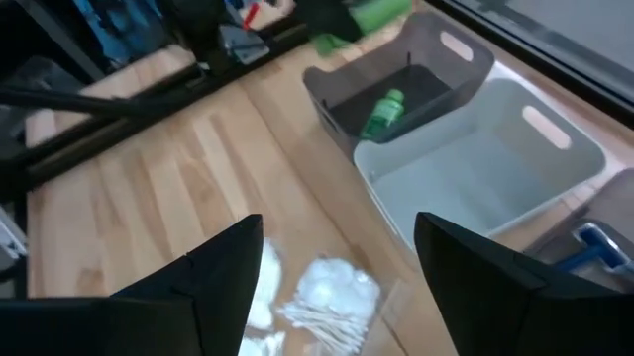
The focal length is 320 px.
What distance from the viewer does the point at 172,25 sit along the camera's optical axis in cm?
45.2

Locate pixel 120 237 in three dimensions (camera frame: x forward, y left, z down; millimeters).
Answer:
(426, 260, 82)

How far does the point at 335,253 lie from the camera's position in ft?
1.18

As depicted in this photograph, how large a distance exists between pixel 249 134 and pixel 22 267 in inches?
13.86

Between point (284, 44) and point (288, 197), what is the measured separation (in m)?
0.29

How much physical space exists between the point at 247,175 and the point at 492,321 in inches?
15.37

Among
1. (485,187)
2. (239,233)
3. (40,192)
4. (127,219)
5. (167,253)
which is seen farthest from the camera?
(40,192)

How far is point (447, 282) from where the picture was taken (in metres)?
0.09

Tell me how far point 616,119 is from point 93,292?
664mm

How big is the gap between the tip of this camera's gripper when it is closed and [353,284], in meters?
0.23

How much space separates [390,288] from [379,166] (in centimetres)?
13.4

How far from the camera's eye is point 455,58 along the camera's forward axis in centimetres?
41.6

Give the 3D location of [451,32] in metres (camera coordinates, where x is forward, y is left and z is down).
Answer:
(0.408, -0.173, -0.184)

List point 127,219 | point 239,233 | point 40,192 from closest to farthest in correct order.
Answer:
point 239,233 < point 127,219 < point 40,192

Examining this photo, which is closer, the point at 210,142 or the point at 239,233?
the point at 239,233

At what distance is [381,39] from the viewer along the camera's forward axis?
53.1 centimetres

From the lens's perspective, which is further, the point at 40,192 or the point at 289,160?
the point at 40,192

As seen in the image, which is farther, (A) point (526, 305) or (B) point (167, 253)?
(B) point (167, 253)

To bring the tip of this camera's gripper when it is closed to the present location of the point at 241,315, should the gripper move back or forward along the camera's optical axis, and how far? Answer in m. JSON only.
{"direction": "back", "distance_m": 0.026}

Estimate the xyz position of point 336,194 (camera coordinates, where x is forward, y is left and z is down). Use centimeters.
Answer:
(39.9, -2.5, 2.2)

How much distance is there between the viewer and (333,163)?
423 mm

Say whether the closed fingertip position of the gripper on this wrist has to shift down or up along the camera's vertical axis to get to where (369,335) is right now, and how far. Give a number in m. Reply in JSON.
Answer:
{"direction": "down", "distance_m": 0.135}

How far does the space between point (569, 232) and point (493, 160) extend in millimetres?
105

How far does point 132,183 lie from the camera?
0.47 metres

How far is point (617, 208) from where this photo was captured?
0.30 m

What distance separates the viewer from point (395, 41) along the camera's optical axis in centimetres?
45.2

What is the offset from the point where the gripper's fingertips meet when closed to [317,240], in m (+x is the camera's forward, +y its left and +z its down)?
(0.264, 0.009, 0.056)
